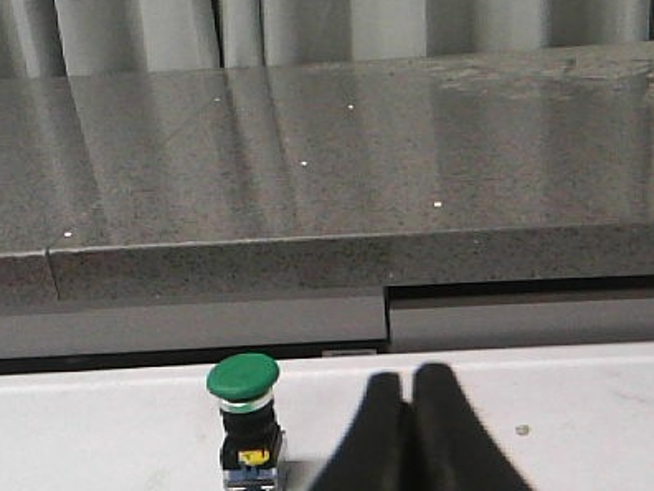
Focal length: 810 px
The estimated width of the green button at 245,376 is 0.037 metres.
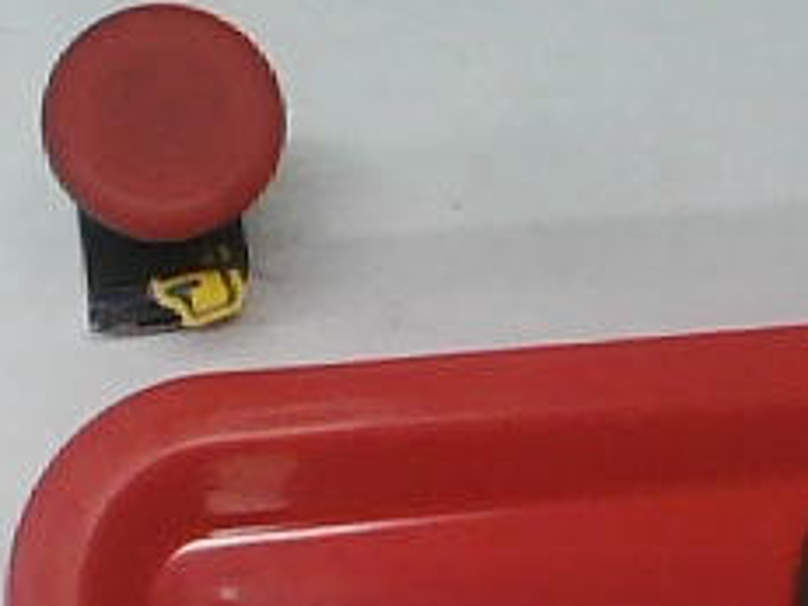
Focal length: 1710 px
The estimated width of the red button at 166,106 is 0.037 metres.
